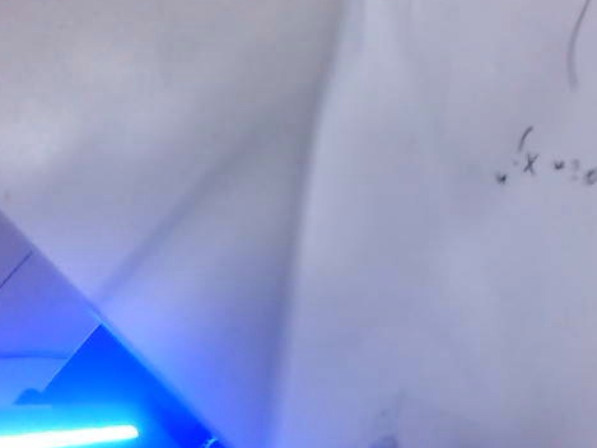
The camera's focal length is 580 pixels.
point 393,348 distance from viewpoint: 12.7 cm.
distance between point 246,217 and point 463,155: 5.4 cm.
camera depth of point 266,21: 15.1 cm.
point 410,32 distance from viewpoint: 14.0 cm.
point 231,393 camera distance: 13.4 cm.
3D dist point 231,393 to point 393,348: 3.9 cm.
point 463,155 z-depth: 13.1 cm.
